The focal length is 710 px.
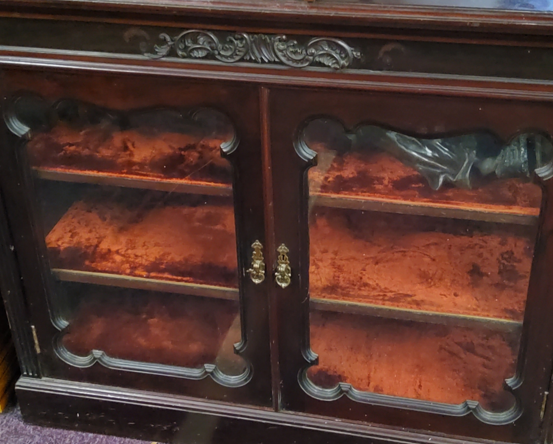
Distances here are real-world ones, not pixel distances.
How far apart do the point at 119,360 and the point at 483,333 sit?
621 mm

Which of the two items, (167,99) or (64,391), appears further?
(64,391)

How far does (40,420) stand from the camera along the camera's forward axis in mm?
1333

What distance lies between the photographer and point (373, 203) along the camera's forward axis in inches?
40.2

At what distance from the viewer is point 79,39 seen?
95 centimetres

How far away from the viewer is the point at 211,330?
122 cm

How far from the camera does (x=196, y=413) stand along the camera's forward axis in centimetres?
125

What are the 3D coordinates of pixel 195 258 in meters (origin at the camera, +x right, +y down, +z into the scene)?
(-0.13, 0.06, 1.17)

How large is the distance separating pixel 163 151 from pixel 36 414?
588mm

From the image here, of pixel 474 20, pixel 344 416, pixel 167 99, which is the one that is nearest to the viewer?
pixel 474 20

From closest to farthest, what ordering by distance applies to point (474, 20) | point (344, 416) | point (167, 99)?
point (474, 20)
point (167, 99)
point (344, 416)

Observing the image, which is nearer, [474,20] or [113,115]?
[474,20]

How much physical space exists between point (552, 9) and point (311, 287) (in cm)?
54

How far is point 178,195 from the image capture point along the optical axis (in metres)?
1.18

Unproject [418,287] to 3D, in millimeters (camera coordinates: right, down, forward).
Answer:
(221, 101, 1100)

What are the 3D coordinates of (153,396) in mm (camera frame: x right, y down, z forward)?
(-216, 307, 1261)

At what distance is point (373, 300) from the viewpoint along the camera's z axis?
1.12 m

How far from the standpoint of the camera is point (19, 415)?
1.36 m

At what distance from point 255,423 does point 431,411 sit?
30cm

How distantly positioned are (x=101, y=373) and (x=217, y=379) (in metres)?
0.21

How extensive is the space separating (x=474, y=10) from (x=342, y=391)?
2.11ft

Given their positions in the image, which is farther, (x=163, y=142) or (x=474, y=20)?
(x=163, y=142)

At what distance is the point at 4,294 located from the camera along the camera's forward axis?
1.21m
